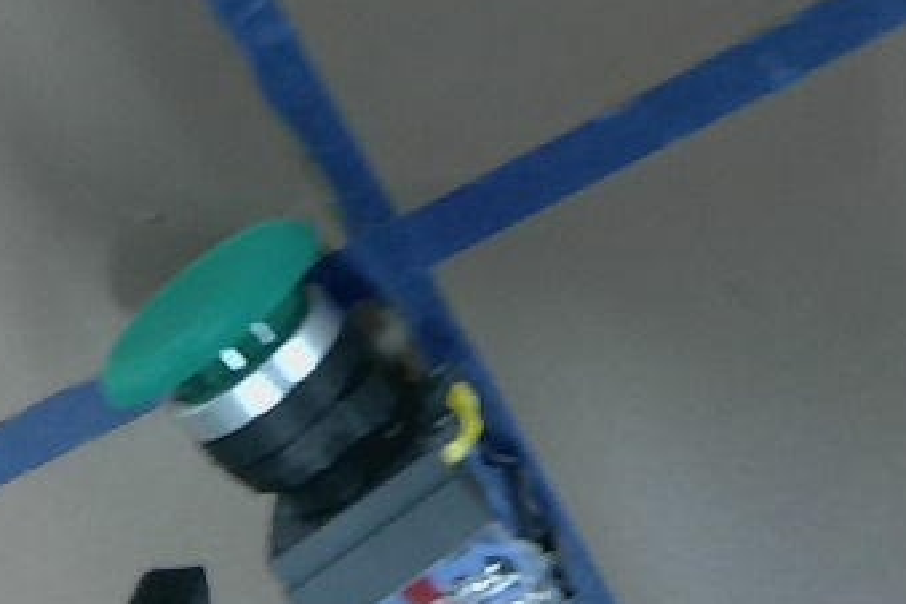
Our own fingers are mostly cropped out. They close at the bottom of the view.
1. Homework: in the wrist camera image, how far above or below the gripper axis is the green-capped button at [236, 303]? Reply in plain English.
Measured in the wrist cam image, the green-capped button at [236, 303]'s vertical distance from the end effector's aim line is 1.3 inches up.
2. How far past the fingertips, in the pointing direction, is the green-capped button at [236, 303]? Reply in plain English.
The approach-axis offset between the TCP and the green-capped button at [236, 303] is 0.6 inches.
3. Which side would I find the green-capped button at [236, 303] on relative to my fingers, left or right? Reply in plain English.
For alignment with the green-capped button at [236, 303], the direction of travel is left.
